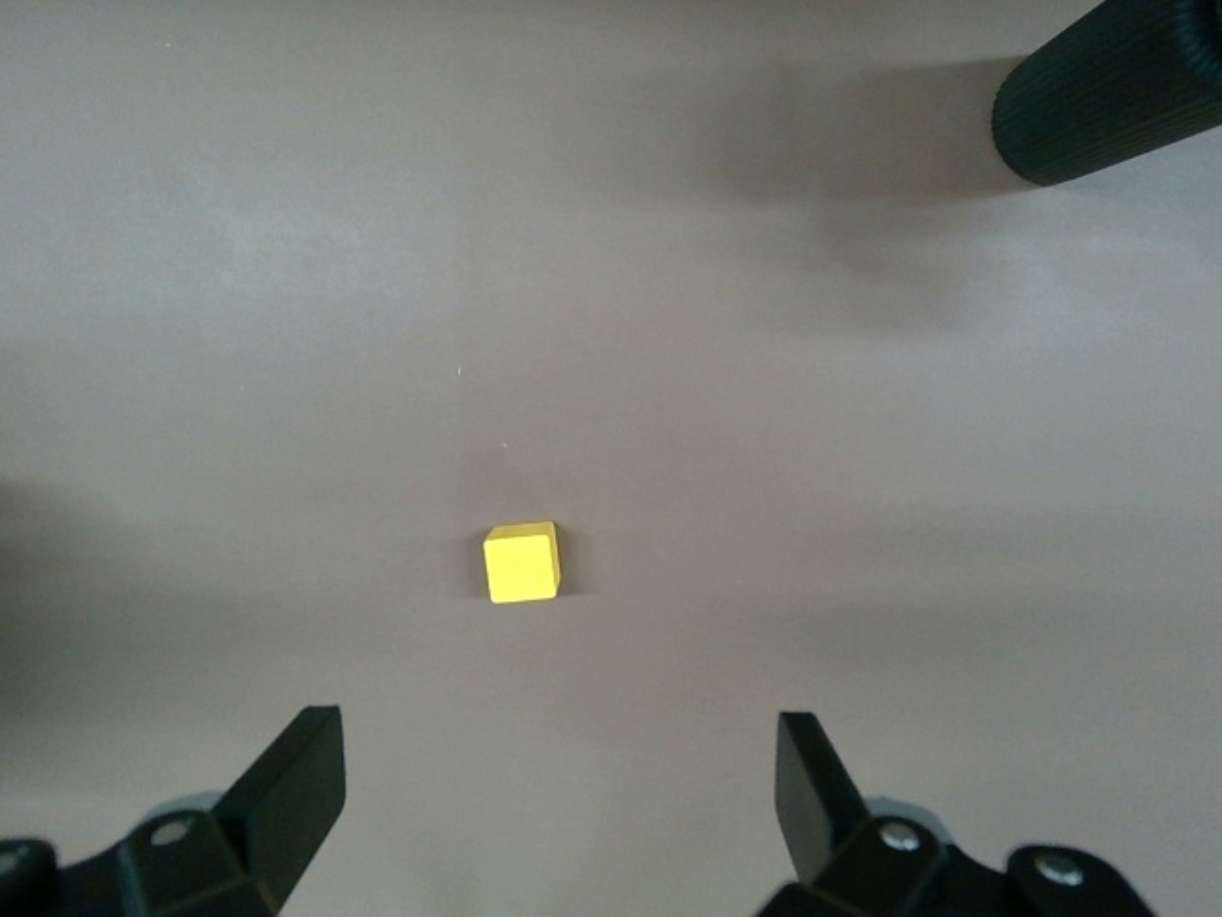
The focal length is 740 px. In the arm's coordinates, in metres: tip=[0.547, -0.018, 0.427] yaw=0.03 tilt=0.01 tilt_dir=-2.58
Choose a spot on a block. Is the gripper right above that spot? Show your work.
Block: pixel (520, 562)
Where the gripper would land: (603, 470)
Gap right in the image ≈ -0.062 m
Gap up in the image ≈ -0.060 m
Image right, in the arm's axes = (cos(yaw), sin(yaw)) = (cos(0.03), sin(0.03)) = (1.000, 0.030)
Image up, in the arm's axes = (-sin(yaw), cos(yaw)) = (-0.030, 1.000)
Move = gap right · image right + gap up · image up = -0.062 · (1.000, 0.030) + (-0.060) · (-0.030, 1.000) = (-0.060, -0.062) m
Target = tip + move = (0.547, -0.018) + (-0.060, -0.062) = (0.487, -0.080) m
Length of the move = √((-0.060)² + (-0.062)²) = 0.086 m
Lined up (within 0.02 m)? 0.086 ≥ 0.02, so no
